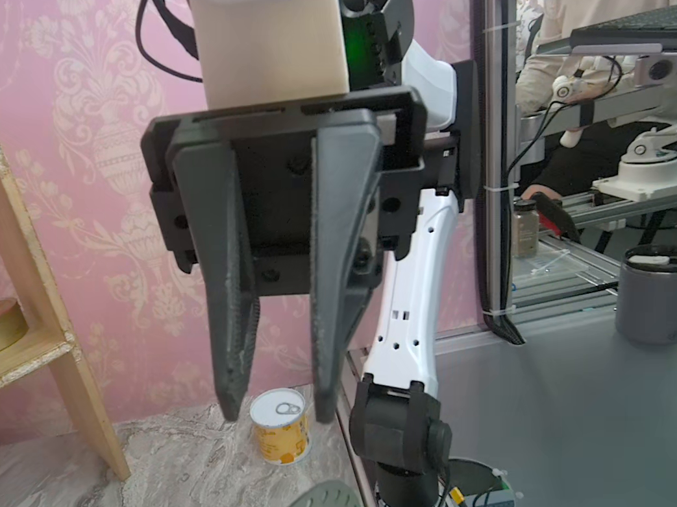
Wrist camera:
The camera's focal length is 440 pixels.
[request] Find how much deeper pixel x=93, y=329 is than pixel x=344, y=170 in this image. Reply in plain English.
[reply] From the viewpoint, pixel x=93, y=329 is farther than pixel x=344, y=170 by approximately 53.6 centimetres.
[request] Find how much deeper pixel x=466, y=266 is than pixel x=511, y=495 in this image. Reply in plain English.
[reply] From the viewpoint, pixel x=466, y=266 is farther than pixel x=511, y=495 by approximately 29.6 centimetres.
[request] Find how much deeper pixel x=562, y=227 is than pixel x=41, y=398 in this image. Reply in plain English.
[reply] From the viewpoint, pixel x=562, y=227 is farther than pixel x=41, y=398 by approximately 40.9 centimetres.
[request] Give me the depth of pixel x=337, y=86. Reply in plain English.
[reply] From the look of it, pixel x=337, y=86 is 15.8 centimetres from the camera.
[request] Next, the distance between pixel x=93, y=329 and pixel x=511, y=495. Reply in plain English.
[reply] A straight line from pixel x=93, y=329 to pixel x=511, y=495 would be 63.5 centimetres long.
